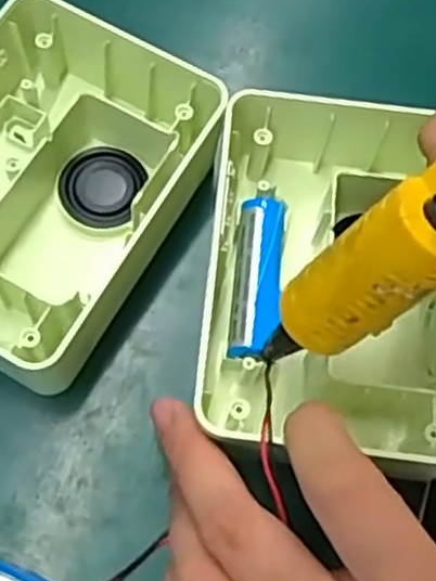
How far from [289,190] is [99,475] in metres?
0.15

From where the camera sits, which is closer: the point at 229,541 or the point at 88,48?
the point at 229,541

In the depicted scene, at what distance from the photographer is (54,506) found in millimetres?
304

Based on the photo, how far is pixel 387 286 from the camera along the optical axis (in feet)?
0.79

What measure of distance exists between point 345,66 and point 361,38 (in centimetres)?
2.1

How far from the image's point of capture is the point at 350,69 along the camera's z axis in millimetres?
385

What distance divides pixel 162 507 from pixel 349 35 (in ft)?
0.80

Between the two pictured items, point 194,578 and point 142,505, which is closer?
point 194,578

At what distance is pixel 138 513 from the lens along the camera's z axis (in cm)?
30.6

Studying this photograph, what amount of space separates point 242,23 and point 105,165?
0.357ft

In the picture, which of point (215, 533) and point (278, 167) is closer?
point (215, 533)

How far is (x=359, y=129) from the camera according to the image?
1.188 ft

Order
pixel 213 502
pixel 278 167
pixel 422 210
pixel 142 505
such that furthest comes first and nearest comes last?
pixel 278 167, pixel 142 505, pixel 213 502, pixel 422 210

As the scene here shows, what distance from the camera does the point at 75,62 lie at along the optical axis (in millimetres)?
367

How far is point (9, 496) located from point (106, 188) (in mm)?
134

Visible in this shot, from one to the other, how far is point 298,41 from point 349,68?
0.03 metres

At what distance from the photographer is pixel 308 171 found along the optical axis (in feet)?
1.19

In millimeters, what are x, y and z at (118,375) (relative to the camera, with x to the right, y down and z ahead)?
(-41, 35, 324)

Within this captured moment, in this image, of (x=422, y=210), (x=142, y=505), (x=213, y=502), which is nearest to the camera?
(x=422, y=210)

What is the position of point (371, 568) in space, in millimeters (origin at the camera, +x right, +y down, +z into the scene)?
(44, 79, 235)

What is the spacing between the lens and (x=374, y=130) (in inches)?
14.26

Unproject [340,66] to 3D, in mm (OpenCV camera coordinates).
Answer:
(59, -108, 385)

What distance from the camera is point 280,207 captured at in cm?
32.8
